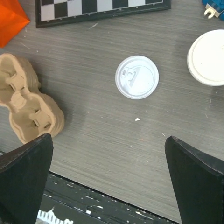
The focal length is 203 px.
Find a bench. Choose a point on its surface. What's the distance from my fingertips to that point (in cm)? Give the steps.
Where the fingertips would meet: pixel (108, 138), depth ≈ 14.9 cm
Bench: pixel (103, 140), depth ≈ 47.6 cm
Forward = object depth - fingertip depth = 47.6 - 14.9 = 32.7 cm
Right of the fingertips ≈ -1.7 cm
Down from the fingertips ≈ 4.3 cm
Total distance = √(forward² + right² + down²) = √(32.7² + (-1.7)² + 4.3²) = 33.0 cm
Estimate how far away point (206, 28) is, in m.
0.410
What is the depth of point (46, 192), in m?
0.521
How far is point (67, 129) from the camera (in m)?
0.500
